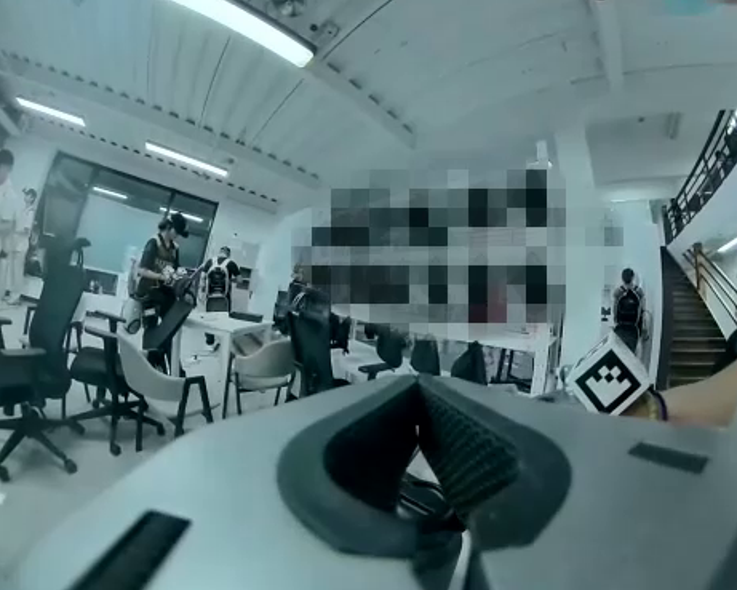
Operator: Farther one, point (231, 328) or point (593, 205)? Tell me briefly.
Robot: Looking at point (231, 328) and point (593, 205), the one further back is point (231, 328).
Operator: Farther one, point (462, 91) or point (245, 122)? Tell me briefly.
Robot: Looking at point (462, 91) and point (245, 122), the one further back is point (245, 122).
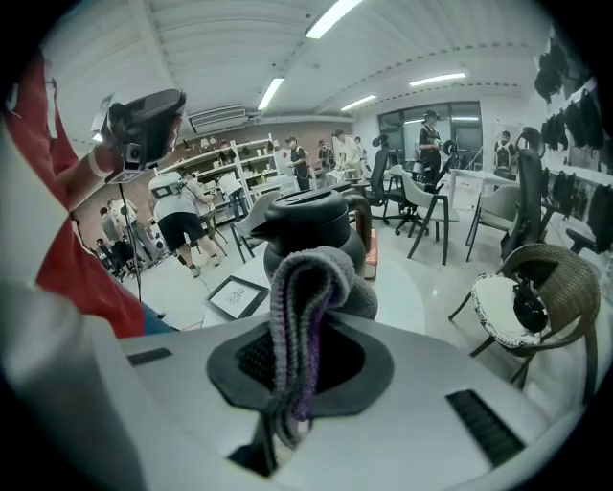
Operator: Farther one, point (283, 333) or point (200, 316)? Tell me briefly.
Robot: Looking at point (283, 333) and point (200, 316), the one further back is point (200, 316).
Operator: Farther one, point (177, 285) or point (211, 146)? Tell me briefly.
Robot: Looking at point (177, 285) and point (211, 146), the one further back is point (211, 146).
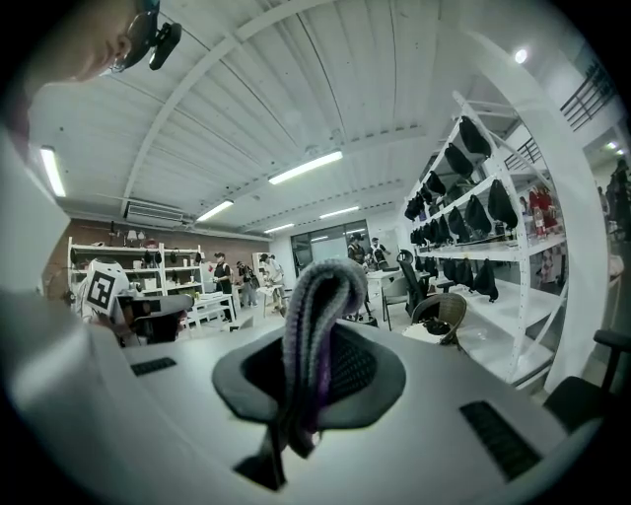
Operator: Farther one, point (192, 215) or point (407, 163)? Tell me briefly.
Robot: Looking at point (192, 215) and point (407, 163), the one further back is point (192, 215).
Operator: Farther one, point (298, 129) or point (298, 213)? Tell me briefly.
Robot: Looking at point (298, 129) and point (298, 213), the one further back is point (298, 213).
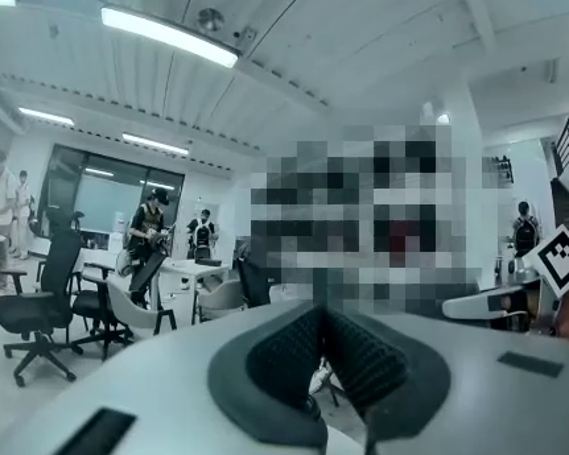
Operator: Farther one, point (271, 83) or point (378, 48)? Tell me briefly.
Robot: Looking at point (271, 83) and point (378, 48), the one further back is point (271, 83).
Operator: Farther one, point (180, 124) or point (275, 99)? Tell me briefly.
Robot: Looking at point (180, 124) and point (275, 99), the one further back is point (180, 124).
